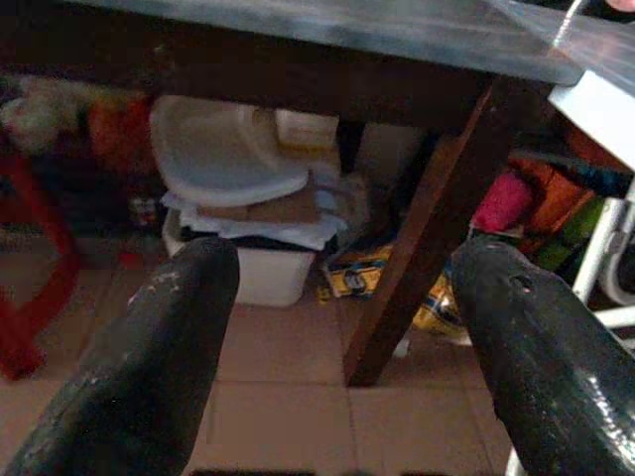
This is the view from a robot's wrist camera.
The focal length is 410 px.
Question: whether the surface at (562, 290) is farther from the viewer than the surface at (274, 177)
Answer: No.

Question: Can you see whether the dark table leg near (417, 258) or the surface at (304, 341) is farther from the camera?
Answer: surface at (304, 341)

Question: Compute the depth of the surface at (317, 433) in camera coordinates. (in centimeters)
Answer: 77.6

